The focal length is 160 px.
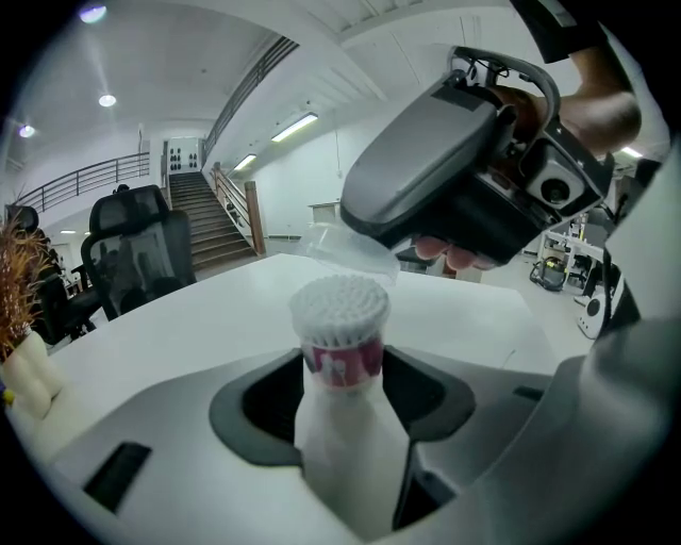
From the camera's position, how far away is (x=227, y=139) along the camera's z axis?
229.0 centimetres

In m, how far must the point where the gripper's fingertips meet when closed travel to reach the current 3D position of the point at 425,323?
0.094

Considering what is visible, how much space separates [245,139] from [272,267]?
3.994m

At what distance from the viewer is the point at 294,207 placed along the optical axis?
11.139ft

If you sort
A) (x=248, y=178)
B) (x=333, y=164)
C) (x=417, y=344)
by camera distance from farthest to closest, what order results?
1. (x=248, y=178)
2. (x=333, y=164)
3. (x=417, y=344)

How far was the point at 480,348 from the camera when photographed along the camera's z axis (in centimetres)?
11.4

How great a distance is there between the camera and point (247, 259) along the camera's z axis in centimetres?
232.5

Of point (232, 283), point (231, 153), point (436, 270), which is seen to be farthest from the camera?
point (231, 153)

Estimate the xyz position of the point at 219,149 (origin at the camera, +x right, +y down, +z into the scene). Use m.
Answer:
(-2.749, -2.760, 2.554)

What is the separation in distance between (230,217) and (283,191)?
1.348m

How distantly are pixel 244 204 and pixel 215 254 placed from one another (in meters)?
1.036

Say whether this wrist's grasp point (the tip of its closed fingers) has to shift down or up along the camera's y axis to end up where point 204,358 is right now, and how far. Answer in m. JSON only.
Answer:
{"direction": "down", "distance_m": 0.030}

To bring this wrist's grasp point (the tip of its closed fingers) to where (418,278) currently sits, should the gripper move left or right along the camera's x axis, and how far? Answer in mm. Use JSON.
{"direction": "right", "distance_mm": 120}

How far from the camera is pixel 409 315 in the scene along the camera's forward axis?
170mm

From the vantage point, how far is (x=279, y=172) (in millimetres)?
3294

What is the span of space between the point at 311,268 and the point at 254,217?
255.7cm

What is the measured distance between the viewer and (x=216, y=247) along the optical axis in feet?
7.279

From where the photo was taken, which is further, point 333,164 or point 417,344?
point 333,164

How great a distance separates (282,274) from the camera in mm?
322

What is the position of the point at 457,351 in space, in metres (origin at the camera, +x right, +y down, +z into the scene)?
(0.101, 0.071, 0.115)

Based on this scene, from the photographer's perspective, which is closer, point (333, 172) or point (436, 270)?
point (436, 270)

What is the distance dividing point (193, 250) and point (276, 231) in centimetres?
235.0

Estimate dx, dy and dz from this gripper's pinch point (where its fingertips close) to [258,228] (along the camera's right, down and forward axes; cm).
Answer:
(-138.4, -77.1, 229.7)

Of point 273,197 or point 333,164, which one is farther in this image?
point 273,197

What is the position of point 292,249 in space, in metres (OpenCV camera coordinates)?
(-0.861, -0.387, 2.682)

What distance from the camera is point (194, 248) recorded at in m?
1.977

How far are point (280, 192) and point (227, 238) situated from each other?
5.877 ft
